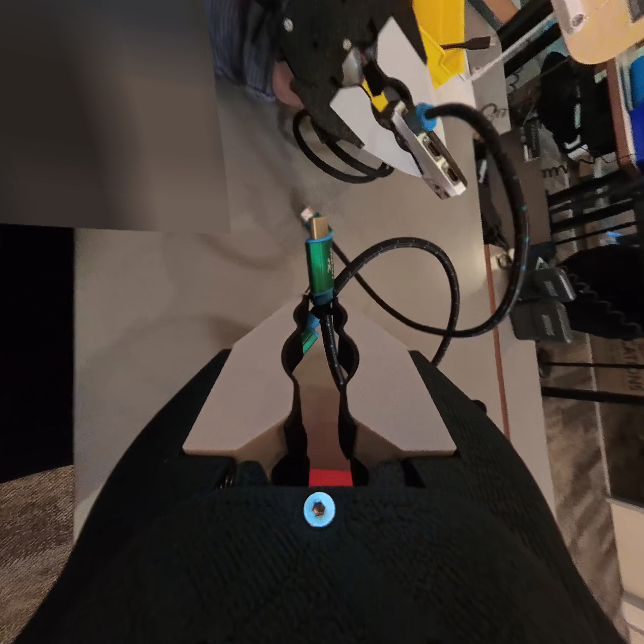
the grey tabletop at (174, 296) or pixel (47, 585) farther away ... Pixel (47, 585).
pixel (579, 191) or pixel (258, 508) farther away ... Pixel (579, 191).
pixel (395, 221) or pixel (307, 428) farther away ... Pixel (395, 221).
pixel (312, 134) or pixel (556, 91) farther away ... Pixel (556, 91).
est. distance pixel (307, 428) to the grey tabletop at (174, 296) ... 17.8 cm.
